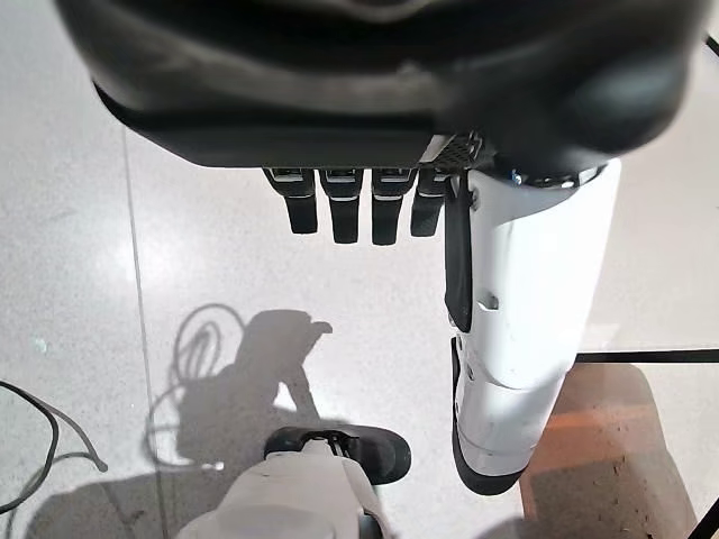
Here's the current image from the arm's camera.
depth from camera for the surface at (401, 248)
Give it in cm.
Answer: 61.2 cm
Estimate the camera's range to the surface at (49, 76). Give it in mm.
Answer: 583 mm
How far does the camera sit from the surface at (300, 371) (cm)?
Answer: 48.6 cm
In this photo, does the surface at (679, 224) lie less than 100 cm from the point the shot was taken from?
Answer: yes
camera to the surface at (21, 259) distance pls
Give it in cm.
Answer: 46.2 cm
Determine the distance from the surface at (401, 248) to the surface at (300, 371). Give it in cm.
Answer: 25.7 cm
